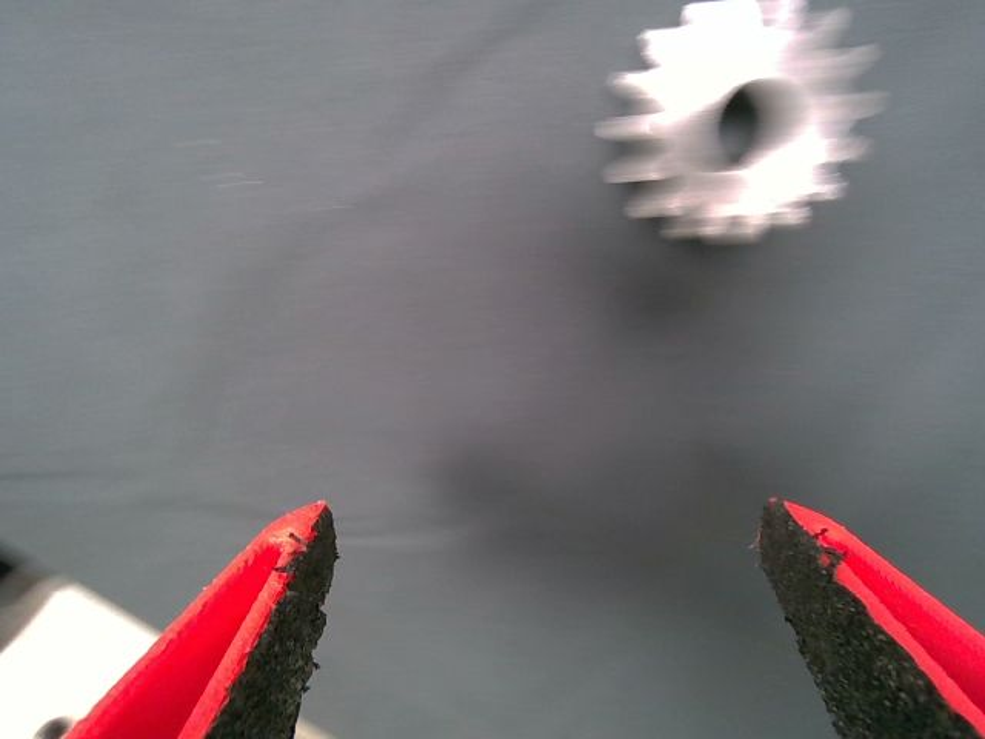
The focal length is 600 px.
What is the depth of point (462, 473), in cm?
17.1
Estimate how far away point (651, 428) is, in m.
0.156
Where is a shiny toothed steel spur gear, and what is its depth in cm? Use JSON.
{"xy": [747, 108], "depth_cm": 11.3}
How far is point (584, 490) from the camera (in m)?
0.168
